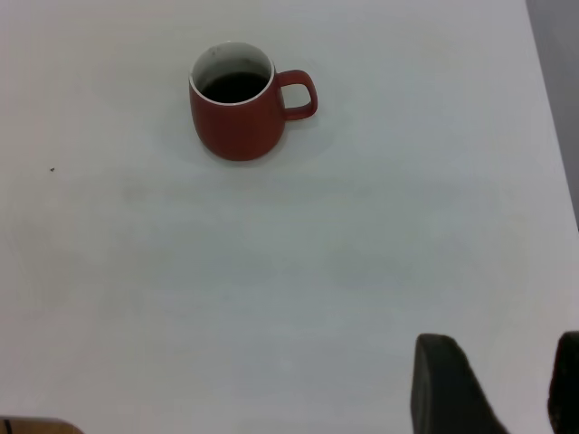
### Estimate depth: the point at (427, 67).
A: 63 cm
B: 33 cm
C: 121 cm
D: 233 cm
A

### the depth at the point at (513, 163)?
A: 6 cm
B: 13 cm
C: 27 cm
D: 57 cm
D

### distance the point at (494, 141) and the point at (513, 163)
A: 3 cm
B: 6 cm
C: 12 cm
A

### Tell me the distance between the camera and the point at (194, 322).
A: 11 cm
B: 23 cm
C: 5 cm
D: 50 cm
D

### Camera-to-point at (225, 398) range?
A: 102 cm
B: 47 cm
B

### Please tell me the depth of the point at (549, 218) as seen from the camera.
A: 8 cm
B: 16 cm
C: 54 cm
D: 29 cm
C

